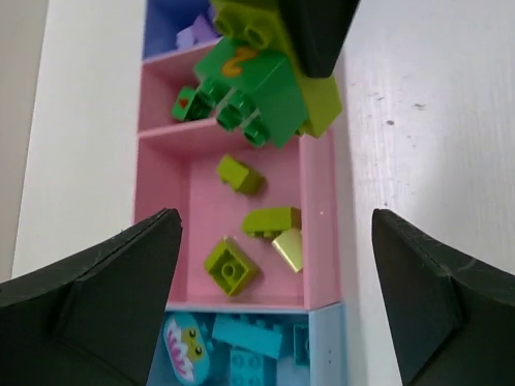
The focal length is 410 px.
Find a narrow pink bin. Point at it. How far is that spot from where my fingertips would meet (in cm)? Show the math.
Where the fingertips would meet: pixel (272, 218), depth ≈ 14.9 cm
Narrow pink bin: pixel (180, 153), depth ≈ 41.1 cm
Ahead = object depth − fingertip depth = 41.1 − 14.9 = 26.2 cm
Right of the fingertips ≈ -10.4 cm
Down from the fingertips ≈ -3.7 cm
Distance = √(ahead² + right² + down²) = √(26.2² + (-10.4)² + (-3.7)²) = 28.4 cm
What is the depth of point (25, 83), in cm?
55.8
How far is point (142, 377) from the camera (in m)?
0.114
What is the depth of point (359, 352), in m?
0.323
